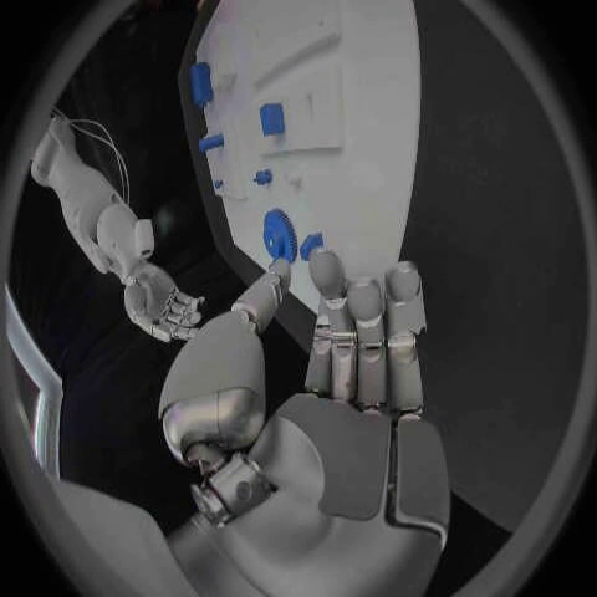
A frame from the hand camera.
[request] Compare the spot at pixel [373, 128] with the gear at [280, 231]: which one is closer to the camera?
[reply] spot at pixel [373, 128]
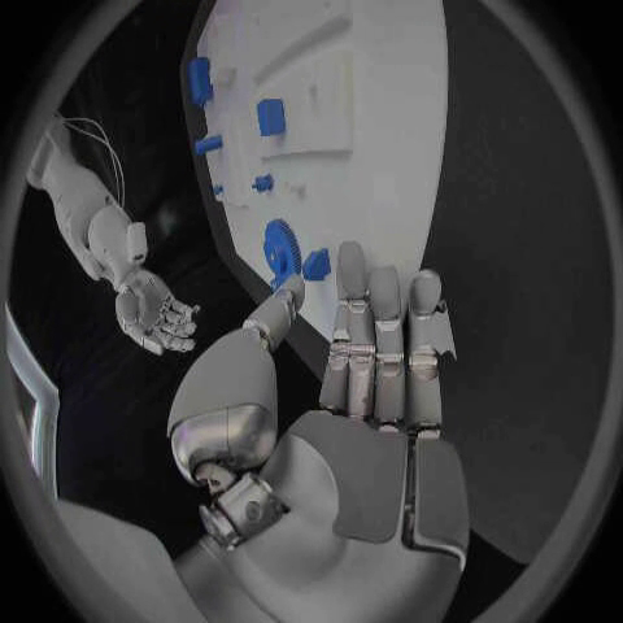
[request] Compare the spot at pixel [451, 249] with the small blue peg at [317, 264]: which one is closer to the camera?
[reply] spot at pixel [451, 249]
